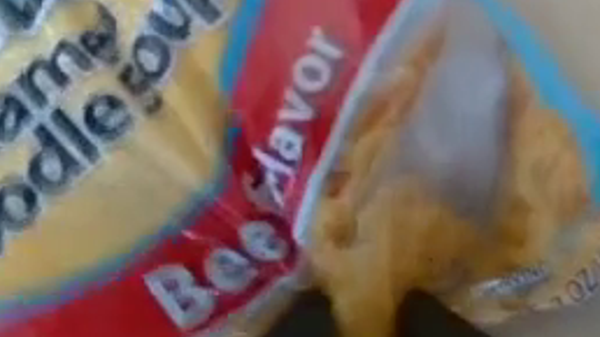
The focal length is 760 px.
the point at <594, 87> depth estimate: 12.5 cm.
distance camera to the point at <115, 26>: 9.5 cm.
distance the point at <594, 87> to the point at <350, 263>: 5.8 cm.
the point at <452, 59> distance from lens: 9.2 cm.
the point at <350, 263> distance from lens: 9.4 cm.
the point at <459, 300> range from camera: 10.3 cm.
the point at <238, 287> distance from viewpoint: 9.7 cm.
